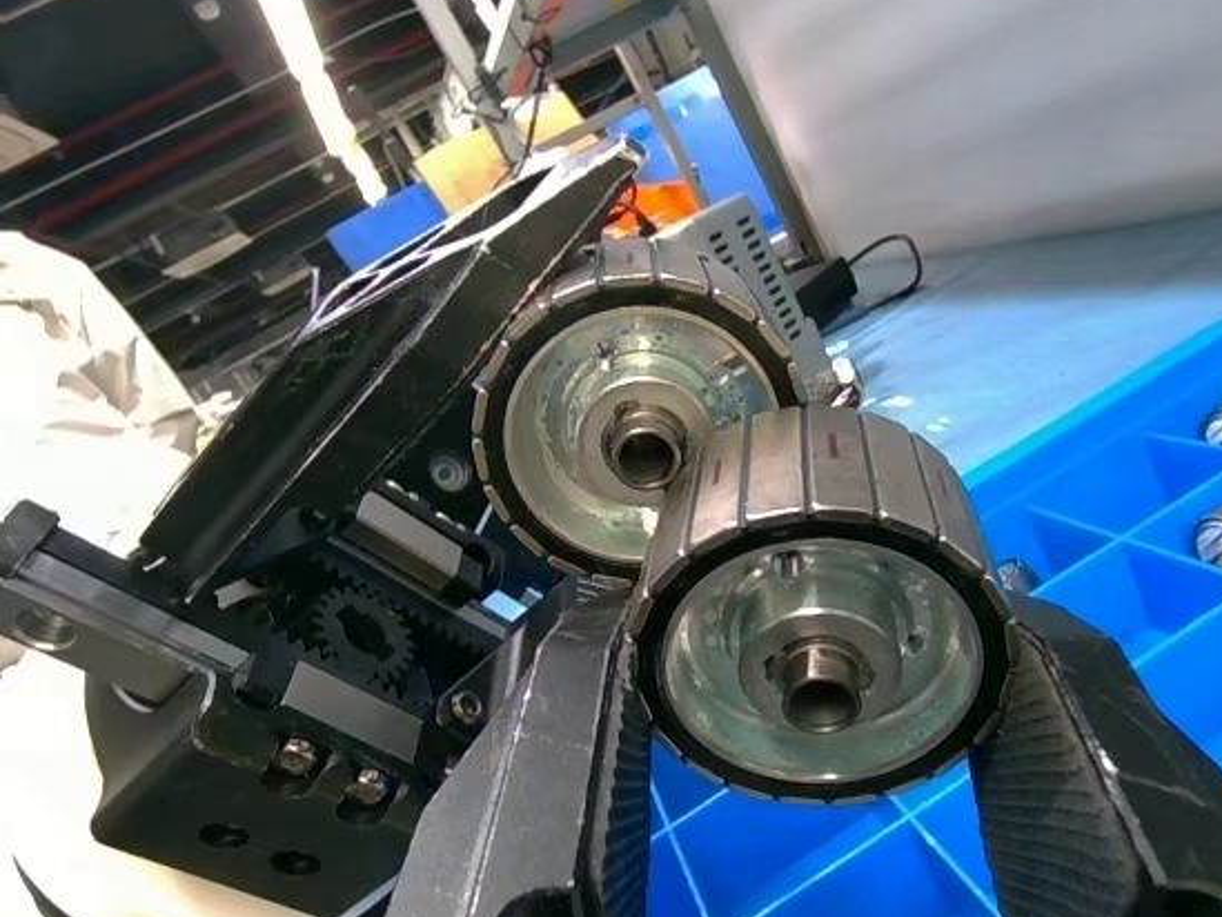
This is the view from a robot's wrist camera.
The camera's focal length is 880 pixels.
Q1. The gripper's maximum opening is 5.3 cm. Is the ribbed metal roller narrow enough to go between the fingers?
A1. Yes.

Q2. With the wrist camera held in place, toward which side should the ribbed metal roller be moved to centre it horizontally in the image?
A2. left

